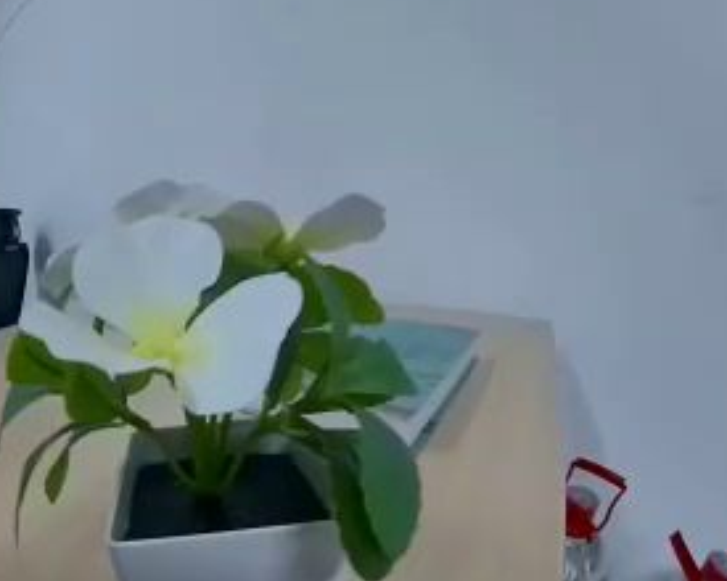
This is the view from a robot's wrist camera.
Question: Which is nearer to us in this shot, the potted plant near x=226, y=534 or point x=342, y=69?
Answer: potted plant near x=226, y=534

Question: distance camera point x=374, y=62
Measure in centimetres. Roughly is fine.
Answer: 83

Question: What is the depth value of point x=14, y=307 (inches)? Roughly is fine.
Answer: 51

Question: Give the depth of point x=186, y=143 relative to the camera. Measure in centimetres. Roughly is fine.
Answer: 103

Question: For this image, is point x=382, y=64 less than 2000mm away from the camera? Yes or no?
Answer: yes

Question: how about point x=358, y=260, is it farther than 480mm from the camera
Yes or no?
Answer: yes

